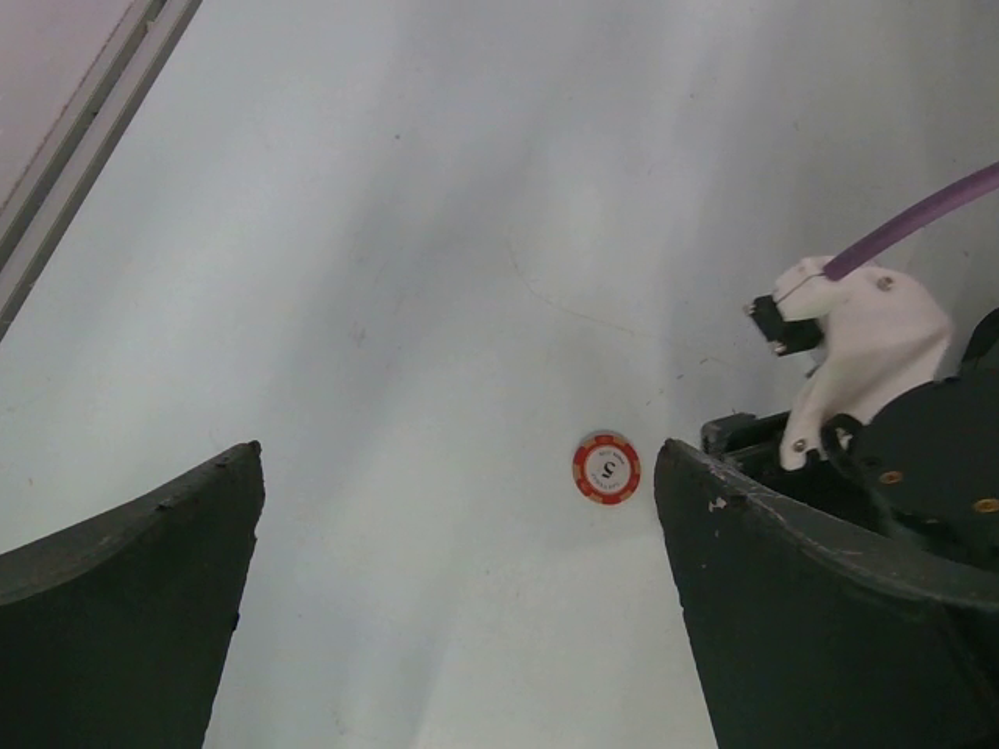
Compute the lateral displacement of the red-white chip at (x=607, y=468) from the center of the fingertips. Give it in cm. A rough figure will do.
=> right by 8 cm
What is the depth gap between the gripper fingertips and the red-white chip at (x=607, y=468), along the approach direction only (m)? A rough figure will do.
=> 0.13 m
